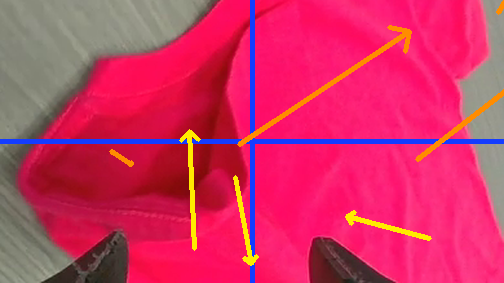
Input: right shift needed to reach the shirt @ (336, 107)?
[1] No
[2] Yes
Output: 2
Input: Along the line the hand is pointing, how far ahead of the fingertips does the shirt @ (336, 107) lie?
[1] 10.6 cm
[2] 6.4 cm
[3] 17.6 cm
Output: 3
